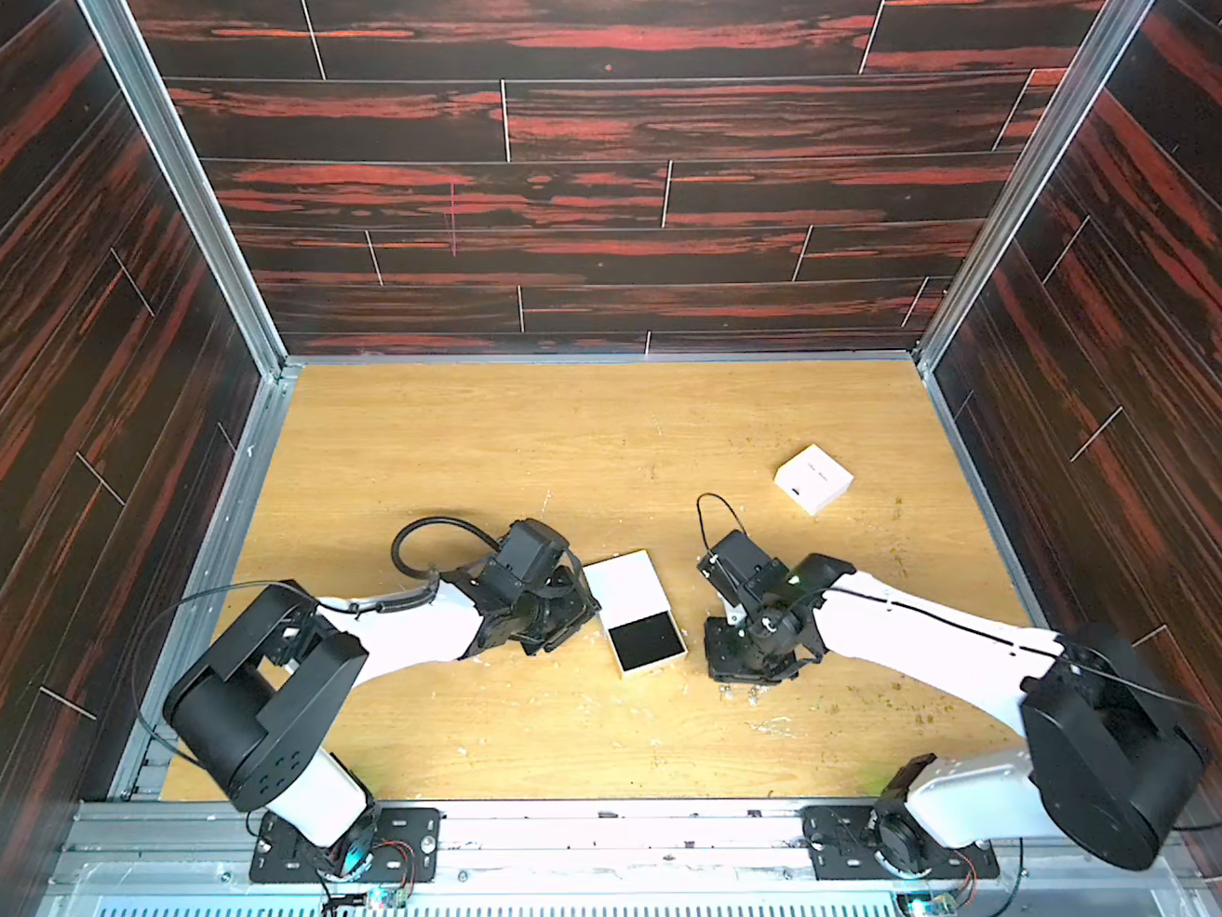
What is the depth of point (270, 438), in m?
1.15
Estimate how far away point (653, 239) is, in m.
1.04
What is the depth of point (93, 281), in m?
0.80
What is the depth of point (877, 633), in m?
0.55
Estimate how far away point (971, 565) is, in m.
0.97
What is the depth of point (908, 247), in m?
1.08
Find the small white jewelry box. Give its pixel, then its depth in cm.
(812, 480), 103.0 cm
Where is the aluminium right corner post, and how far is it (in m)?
(1040, 159), 0.931 m
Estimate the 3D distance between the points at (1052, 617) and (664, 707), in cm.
58.1
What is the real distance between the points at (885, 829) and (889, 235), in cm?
80.6
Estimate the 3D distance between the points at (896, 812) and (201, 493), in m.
0.99
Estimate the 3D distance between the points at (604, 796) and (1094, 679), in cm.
52.0
